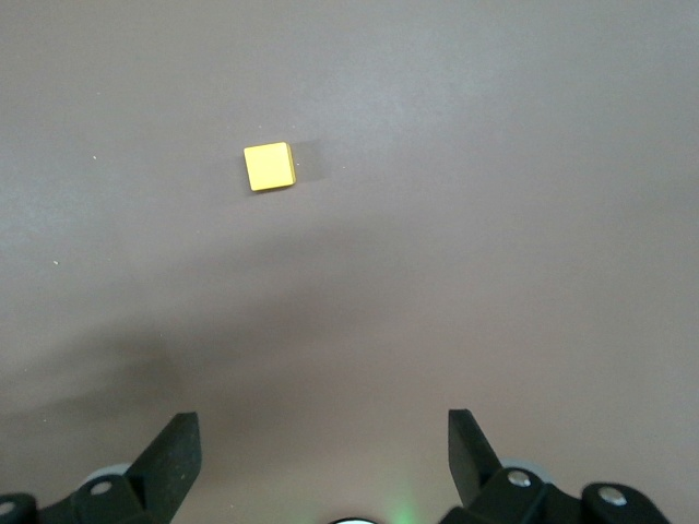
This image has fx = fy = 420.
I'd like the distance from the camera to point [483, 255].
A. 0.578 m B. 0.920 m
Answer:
A
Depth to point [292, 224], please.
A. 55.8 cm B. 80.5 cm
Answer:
A
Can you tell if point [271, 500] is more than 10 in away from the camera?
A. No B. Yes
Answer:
B
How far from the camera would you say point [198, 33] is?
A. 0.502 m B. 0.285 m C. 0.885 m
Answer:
A
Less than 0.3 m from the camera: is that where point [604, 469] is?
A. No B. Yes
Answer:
A
